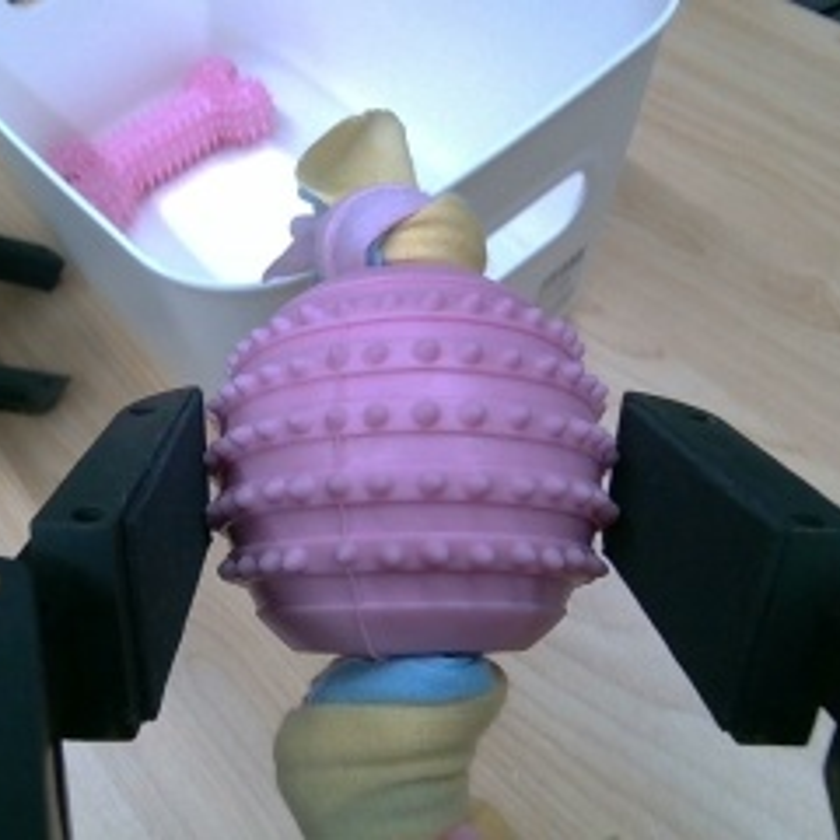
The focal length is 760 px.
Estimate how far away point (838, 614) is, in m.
0.07
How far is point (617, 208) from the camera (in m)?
0.36
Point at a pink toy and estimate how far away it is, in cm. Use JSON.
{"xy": [414, 449], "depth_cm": 8.3}
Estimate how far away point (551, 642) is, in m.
0.27
